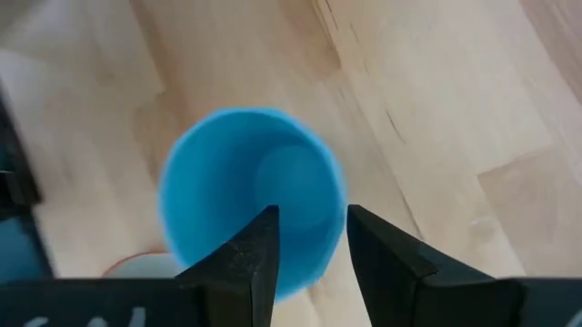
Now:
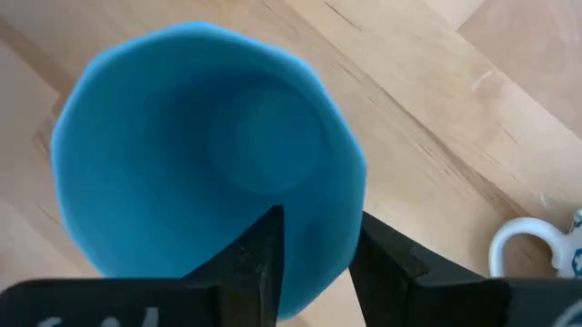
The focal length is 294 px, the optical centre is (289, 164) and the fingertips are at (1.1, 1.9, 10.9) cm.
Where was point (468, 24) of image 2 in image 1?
[488, 175]
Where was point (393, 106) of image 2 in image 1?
[404, 211]
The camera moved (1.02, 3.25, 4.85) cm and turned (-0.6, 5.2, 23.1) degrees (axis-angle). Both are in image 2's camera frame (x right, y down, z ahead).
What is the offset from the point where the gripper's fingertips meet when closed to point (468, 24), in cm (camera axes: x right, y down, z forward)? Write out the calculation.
In image 1: (488, 175)
Lens distortion: small
Corrected for the turn = (488, 175) rotated by (0.6, -5.2, -23.1) degrees = (441, 102)
Disparity in y = 102 - 24 = 78 px
Pixels from centre = 102 - 164 = -62 px
Depth = (focal length * move down - pixels from centre * move ahead) / disparity = (294 * 3.25 - (-62) * 4.85) / 78 = (955.5 - (-300.7)) / 78 = 1256.2 / 78 = 16.1 cm
Right of the camera ~ 9.9 cm
Down from the camera ~ -7.9 cm
Offset = (right, down, depth) - fingertips = (9.9, -7.9, 16.1) - (1.1, 1.9, 10.9) = (8.8, -9.8, 5.2) cm
Would the fingertips close on that exact spot? no
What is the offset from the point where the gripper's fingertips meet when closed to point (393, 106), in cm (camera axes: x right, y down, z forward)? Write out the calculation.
In image 1: (404, 211)
Lens distortion: small
Corrected for the turn = (404, 211) rotated by (0.6, -5.2, -23.1) degrees = (383, 164)
Disparity in y = 164 - 106 = 58 px
Pixels from centre = 164 - 164 = 0 px
Depth = (focal length * move down - pixels from centre * move ahead) / disparity = (294 * 3.25 - 0 * 4.85) / 58 = (955.5 - 0) / 58 = 955.5 / 58 = 16.5 cm
Right of the camera = (x - centre x) * depth / focal length = (393 - 289) * 16.5 / 294 = 5.8 cm
Down from the camera = (y - centre y) * depth / focal length = (106 - 164) * 16.5 / 294 = -3.3 cm
Offset = (right, down, depth) - fingertips = (5.8, -3.3, 16.5) - (1.1, 1.9, 10.9) = (4.7, -5.2, 5.6) cm
Would the fingertips close on that exact spot? no
